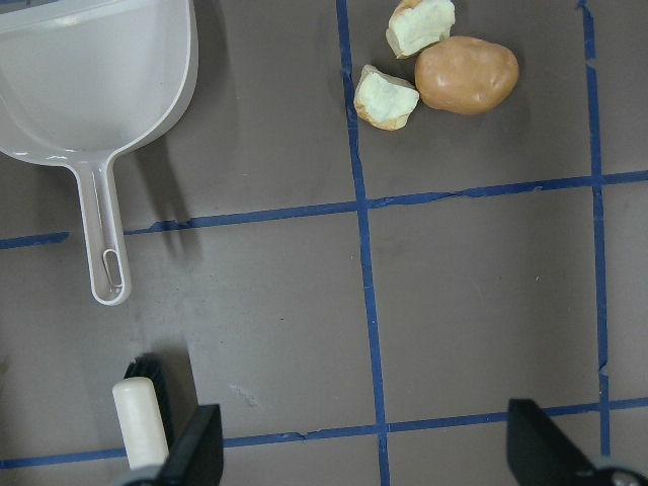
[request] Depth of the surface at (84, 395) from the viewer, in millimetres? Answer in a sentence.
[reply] From where the picture was taken, the surface at (84, 395) is about 502 mm away.
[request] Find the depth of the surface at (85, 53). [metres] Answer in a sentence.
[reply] The surface at (85, 53) lies at roughly 0.460 m from the camera.
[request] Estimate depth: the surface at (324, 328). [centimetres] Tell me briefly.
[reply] The surface at (324, 328) is at a depth of 49.1 cm.
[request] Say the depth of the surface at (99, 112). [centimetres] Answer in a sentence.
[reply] The distance between the lens and the surface at (99, 112) is 46.8 cm.
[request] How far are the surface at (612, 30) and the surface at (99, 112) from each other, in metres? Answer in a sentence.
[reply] The direct distance between the surface at (612, 30) and the surface at (99, 112) works out to 0.509 m.
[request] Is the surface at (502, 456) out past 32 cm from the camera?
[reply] Yes
